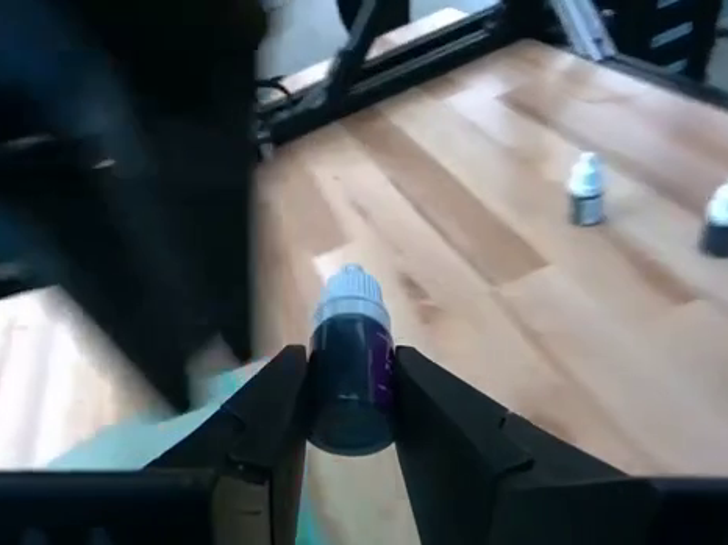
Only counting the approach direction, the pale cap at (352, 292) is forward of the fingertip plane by 0.4 inches.
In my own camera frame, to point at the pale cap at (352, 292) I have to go up.
